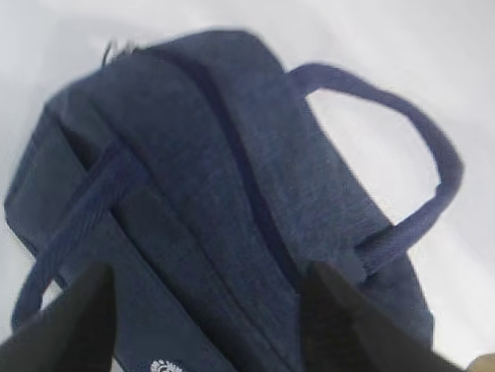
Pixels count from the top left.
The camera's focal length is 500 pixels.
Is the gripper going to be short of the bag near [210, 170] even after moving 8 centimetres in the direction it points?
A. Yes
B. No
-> A. Yes
